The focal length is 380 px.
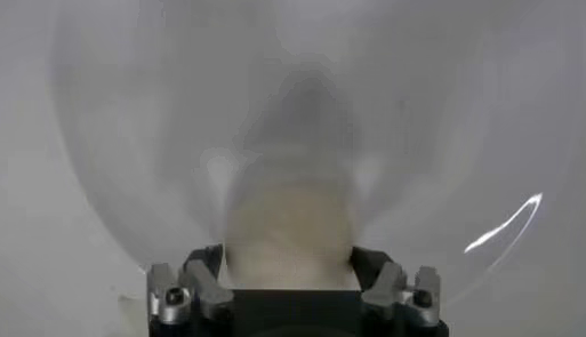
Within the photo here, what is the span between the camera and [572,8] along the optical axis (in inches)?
10.41

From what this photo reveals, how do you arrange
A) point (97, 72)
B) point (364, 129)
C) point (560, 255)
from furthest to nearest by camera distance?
point (560, 255) → point (364, 129) → point (97, 72)

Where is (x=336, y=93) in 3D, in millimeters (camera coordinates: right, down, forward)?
(28, -49, 246)

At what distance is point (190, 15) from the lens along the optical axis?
0.743 feet

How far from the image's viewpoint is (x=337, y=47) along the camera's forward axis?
0.797 feet

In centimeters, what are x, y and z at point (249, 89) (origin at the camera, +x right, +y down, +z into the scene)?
(-2.8, -5.0, 23.8)

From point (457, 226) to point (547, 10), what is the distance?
15.4 cm

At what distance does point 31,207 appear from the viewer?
9.00 inches

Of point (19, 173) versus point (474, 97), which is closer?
point (19, 173)

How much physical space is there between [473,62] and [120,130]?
9.19 inches

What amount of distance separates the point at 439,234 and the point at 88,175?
23.7 centimetres

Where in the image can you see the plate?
[128,91]

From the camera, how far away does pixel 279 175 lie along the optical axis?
246 millimetres

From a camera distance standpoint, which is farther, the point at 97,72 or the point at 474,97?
the point at 474,97

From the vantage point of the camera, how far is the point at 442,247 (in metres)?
0.27

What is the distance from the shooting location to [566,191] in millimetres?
278

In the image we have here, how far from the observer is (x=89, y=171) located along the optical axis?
0.741ft

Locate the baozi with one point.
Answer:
[287, 223]

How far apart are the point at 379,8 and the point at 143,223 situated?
0.21 m
